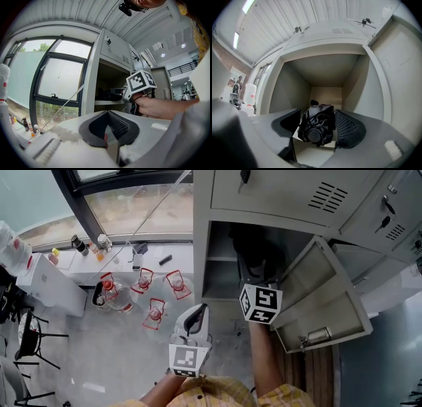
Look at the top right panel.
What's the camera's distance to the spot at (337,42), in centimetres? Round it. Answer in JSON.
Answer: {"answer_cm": 10}
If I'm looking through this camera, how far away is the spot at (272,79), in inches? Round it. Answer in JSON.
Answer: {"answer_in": 5}
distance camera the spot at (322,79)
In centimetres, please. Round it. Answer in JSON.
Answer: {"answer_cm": 32}
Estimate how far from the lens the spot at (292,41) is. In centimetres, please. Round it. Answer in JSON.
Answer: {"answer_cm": 17}
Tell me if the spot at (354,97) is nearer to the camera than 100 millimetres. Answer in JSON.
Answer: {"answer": false}
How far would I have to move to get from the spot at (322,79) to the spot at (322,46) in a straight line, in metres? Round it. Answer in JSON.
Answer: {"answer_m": 0.22}
